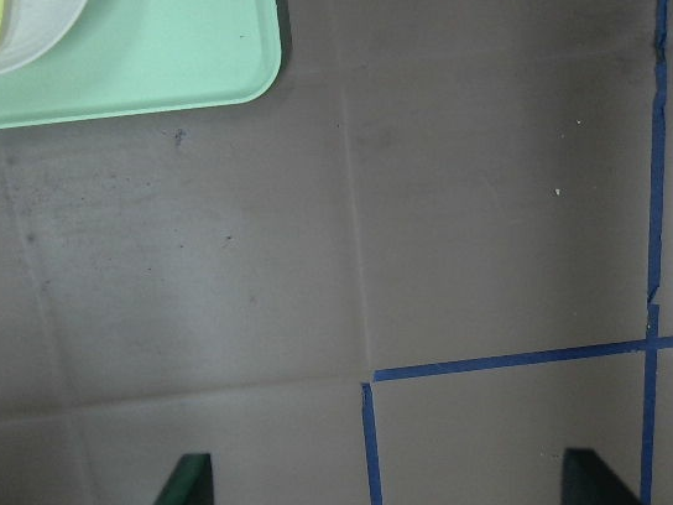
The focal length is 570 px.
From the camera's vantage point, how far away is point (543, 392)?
18.87 inches

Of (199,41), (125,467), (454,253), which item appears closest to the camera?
(199,41)

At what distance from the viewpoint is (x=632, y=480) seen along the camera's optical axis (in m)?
0.51

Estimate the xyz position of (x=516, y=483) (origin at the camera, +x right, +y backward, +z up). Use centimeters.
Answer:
(15.8, -50.1, -20.3)

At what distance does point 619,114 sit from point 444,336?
212 millimetres

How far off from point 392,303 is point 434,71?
177 mm

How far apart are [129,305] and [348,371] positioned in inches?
7.13

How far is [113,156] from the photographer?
0.42 meters

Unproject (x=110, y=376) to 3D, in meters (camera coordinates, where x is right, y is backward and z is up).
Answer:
(-0.181, -0.462, -0.100)

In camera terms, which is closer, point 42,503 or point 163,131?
point 163,131

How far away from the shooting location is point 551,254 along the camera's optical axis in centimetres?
44.8

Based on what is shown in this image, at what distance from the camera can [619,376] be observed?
1.568 feet

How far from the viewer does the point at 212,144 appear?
0.42 meters

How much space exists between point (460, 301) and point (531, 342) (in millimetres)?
70

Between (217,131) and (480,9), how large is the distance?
0.20m

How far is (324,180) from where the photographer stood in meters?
0.43

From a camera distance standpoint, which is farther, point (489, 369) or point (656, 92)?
point (489, 369)

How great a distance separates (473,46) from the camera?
1.334ft

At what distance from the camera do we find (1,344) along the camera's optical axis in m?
0.45

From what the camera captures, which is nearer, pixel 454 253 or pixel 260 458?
pixel 454 253

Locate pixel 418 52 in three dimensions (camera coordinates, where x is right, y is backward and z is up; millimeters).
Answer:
(58, -406, 141)

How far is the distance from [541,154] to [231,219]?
0.775 feet

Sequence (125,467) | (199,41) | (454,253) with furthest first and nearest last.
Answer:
1. (125,467)
2. (454,253)
3. (199,41)
